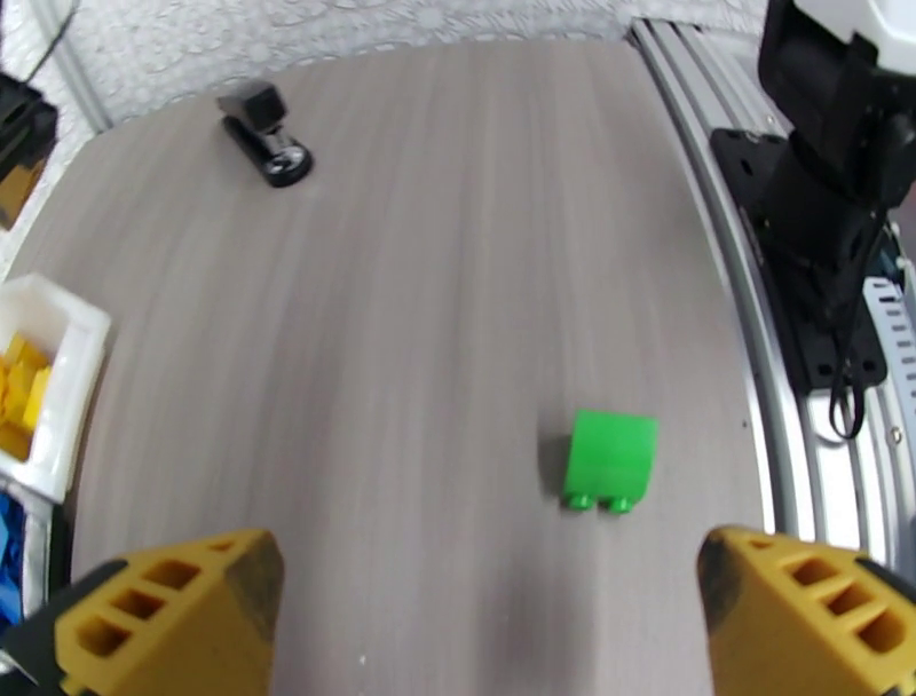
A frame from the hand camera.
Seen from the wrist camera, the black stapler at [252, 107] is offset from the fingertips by 14.5 centimeters left.
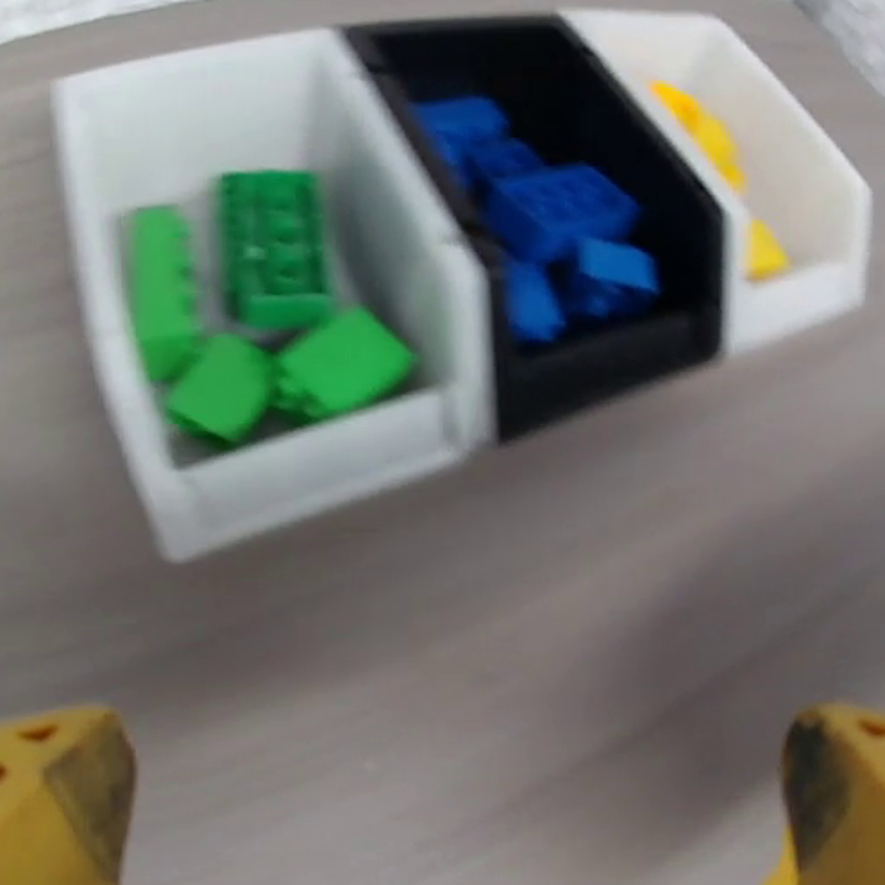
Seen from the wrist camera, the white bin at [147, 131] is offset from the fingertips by 12.3 centimeters left.
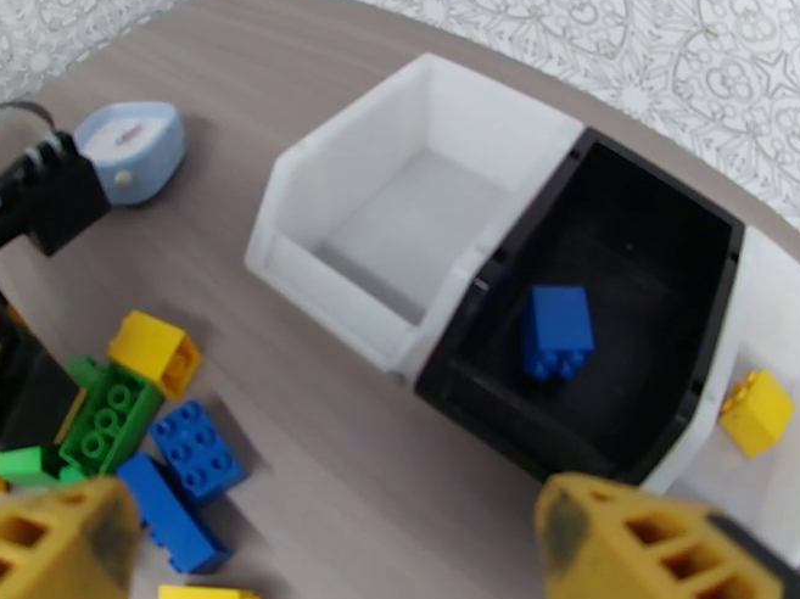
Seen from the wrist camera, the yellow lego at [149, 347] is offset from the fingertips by 10.8 centimeters left.
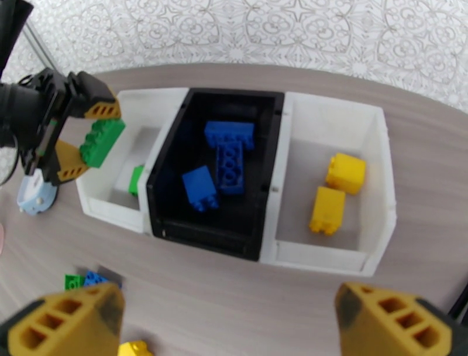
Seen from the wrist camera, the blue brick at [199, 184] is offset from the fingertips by 4.0 centimeters left.
